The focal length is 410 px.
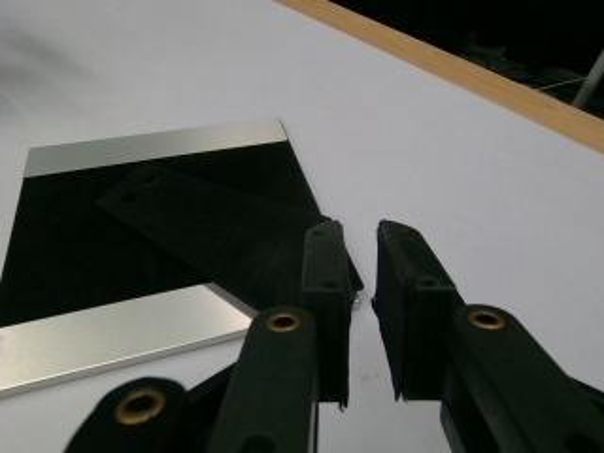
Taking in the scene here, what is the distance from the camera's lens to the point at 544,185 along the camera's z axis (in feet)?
0.860

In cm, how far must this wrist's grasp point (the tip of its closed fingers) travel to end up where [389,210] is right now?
13.5

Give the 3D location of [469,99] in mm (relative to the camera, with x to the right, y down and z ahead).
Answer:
(138, -105, 330)

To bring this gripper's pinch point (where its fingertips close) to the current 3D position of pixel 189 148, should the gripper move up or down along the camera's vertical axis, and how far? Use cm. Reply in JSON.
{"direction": "up", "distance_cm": 5.7}

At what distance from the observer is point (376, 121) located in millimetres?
301

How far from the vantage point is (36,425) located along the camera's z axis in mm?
157

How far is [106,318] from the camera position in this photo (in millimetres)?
187

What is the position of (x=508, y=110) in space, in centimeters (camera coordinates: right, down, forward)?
(16.9, -9.5, 32.4)

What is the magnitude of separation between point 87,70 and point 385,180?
25.5cm

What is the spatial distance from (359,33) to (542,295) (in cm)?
31.8

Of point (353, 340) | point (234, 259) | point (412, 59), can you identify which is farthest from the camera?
point (412, 59)

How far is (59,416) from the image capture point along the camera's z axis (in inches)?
6.30

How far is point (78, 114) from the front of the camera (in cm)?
29.3

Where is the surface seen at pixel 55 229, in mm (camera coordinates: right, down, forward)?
(-128, 1, 220)

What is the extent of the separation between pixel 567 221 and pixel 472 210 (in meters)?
0.059

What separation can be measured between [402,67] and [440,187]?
0.161 m

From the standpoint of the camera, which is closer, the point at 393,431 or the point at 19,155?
the point at 393,431

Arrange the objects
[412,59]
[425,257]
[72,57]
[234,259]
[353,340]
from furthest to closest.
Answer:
[412,59] → [72,57] → [234,259] → [353,340] → [425,257]

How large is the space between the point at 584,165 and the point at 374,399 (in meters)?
0.235

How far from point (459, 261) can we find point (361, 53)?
24.0 centimetres

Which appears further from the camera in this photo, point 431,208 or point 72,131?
point 72,131

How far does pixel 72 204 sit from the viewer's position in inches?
9.18

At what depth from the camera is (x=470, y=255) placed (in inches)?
8.62

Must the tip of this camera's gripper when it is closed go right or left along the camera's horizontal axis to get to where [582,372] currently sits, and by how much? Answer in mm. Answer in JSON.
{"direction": "right", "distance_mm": 111}

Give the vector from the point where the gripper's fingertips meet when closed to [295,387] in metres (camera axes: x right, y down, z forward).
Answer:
(-0.016, 0.015, -0.057)

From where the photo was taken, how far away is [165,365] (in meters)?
0.174

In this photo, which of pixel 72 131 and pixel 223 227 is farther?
pixel 72 131
